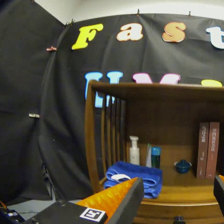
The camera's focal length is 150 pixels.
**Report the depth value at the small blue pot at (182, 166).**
roughly 52.0 cm

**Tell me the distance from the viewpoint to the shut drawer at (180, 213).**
roughly 31.6 cm

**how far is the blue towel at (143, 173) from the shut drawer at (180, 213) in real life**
roughly 19.4 cm

